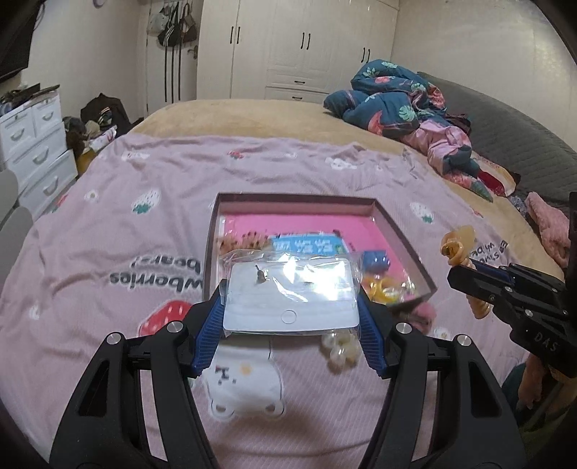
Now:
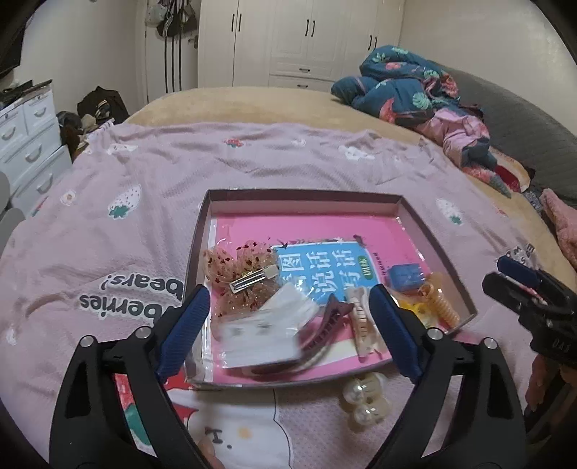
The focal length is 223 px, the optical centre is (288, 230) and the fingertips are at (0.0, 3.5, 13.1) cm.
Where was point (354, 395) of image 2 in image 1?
[329, 340]
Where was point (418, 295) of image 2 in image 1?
[383, 274]
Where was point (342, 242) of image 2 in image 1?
[323, 234]
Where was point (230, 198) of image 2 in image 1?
[236, 200]
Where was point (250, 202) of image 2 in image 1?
[252, 203]
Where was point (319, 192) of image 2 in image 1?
[307, 196]
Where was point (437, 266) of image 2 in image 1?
[403, 255]
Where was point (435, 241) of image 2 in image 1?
[402, 235]
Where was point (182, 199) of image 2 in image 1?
[196, 200]
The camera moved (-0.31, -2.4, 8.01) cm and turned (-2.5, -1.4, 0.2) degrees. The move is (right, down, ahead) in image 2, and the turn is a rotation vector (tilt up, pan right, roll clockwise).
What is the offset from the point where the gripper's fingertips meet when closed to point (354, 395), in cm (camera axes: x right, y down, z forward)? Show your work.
In image 1: (329, 340)
Lens distortion: too large to triangulate
Estimated depth ≈ 12.9 cm
Right of the camera ≈ 5.0 cm
Down from the camera ≈ 12.6 cm
Offset = (right, down, depth) - fingertips = (5.0, 12.6, 12.9) - (0.0, 3.5, 13.1) = (5.0, 9.1, -0.2) cm
Between the fingers? no
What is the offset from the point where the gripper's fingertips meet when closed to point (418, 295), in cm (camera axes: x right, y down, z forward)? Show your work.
In image 1: (383, 274)
Lens distortion: too large to triangulate
Estimated depth ≈ 21.4 cm
Right of the camera ≈ 14.8 cm
Down from the camera ≈ 7.5 cm
Offset = (right, down, depth) - fingertips = (14.8, 7.5, 21.4) - (0.0, 3.5, 13.1) = (14.8, 4.0, 8.3) cm
Between the fingers? no
